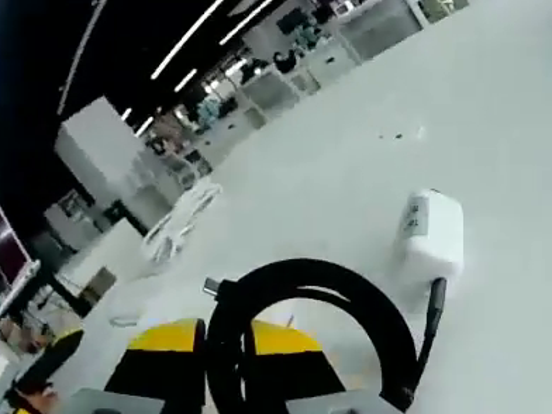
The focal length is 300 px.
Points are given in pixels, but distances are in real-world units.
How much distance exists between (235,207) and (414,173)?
1.081 feet

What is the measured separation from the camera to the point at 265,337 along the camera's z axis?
102 mm

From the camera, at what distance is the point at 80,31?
7.818ft

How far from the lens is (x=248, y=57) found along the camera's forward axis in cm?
448.4

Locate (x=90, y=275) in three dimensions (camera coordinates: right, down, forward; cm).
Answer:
(-136.6, 53.8, 189.1)

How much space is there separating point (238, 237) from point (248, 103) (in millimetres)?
2236

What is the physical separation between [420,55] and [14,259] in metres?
1.19

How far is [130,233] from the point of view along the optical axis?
2.17 meters

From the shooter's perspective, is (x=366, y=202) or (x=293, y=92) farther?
(x=293, y=92)

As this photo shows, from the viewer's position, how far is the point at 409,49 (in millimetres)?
630

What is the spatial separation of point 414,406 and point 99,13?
362.0cm

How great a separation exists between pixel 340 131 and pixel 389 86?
0.492ft

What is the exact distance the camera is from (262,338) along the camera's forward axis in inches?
3.95

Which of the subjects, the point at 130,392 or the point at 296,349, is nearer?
the point at 130,392

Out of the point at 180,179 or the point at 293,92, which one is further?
the point at 180,179

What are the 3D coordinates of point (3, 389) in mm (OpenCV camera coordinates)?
(-309, 232, 191)

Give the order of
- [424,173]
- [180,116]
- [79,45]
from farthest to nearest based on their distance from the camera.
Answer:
[180,116] > [79,45] > [424,173]

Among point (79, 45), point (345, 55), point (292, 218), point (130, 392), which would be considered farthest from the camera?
point (79, 45)

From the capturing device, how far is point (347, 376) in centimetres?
14.8

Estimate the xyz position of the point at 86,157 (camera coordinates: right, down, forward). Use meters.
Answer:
(-2.780, -0.735, 3.737)

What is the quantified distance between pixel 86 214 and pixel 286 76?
4.55 metres

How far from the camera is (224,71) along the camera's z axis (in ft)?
14.72

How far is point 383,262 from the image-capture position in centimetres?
20.6
